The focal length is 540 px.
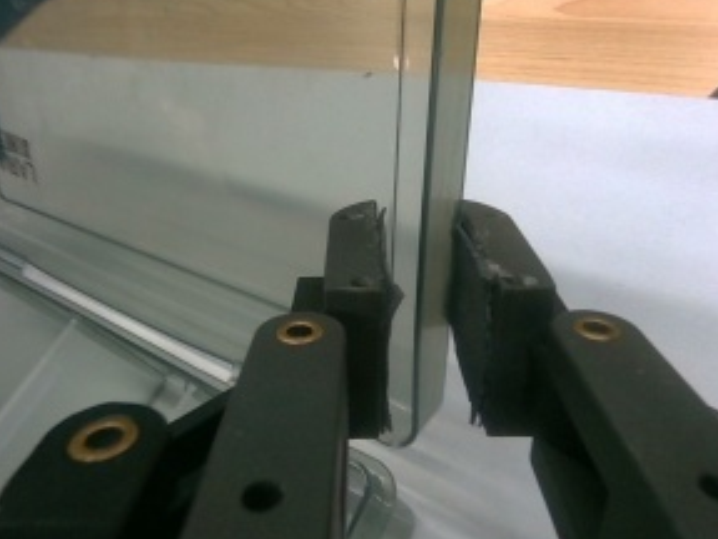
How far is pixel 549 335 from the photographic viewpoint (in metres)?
0.075

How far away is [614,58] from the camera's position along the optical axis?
224 mm

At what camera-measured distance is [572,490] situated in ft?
0.222

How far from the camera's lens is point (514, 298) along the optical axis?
76mm

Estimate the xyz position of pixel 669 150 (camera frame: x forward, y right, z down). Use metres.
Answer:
(0.166, 0.098, -0.037)

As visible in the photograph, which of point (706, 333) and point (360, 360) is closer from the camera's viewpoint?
point (360, 360)

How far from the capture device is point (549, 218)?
6.59 inches

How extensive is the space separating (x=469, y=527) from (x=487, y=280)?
0.079m

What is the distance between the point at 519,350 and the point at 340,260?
0.030 meters

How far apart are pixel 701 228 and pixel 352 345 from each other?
4.84 inches

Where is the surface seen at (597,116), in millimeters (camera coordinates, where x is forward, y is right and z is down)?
(183, 82, -53)

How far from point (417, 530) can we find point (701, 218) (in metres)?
0.116

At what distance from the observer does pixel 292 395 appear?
6.1cm

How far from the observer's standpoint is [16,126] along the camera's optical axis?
0.180 metres

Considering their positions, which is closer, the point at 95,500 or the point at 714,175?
the point at 95,500

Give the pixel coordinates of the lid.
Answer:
(195, 175)

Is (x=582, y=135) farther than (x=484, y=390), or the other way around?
(x=582, y=135)

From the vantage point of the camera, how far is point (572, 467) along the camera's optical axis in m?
0.068
